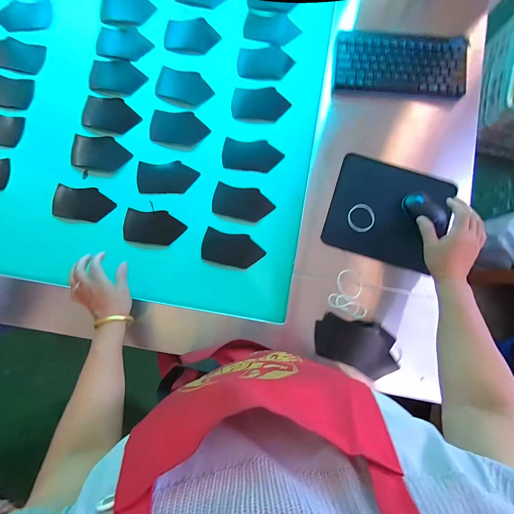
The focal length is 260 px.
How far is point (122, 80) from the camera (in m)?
0.607
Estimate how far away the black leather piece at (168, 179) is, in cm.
58.6
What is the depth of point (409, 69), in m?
0.554
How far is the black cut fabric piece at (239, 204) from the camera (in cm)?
57.9
